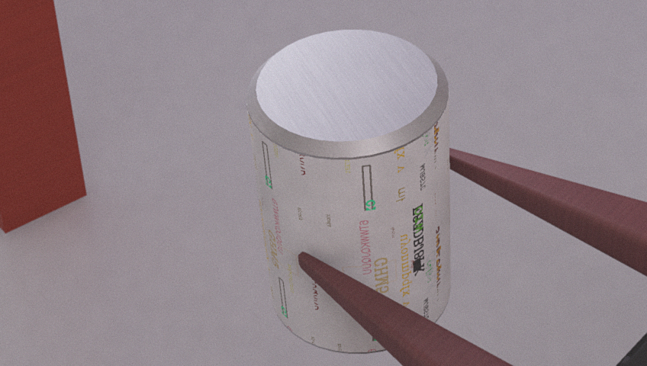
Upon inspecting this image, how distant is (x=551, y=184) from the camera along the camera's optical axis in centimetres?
54.5

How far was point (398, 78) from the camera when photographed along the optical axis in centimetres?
52.1

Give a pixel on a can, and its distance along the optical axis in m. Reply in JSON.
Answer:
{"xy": [352, 178], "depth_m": 0.503}

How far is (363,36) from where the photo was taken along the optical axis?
0.542 m

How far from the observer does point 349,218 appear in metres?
0.516

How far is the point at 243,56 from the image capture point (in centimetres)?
278.2

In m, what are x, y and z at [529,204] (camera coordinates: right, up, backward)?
(0.078, -0.008, -0.548)

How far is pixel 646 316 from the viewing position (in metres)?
2.239

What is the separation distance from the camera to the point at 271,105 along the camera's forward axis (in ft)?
1.688

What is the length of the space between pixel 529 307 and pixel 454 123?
0.475 m

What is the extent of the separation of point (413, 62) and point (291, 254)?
8.5 centimetres

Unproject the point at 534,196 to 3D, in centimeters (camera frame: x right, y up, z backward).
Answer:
(8.0, -0.5, -54.4)

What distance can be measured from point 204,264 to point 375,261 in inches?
72.06

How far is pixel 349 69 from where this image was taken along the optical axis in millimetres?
528

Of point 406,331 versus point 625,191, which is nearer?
point 406,331

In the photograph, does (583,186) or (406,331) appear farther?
(583,186)

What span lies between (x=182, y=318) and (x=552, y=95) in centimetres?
85.3

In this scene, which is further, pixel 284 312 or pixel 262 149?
pixel 284 312
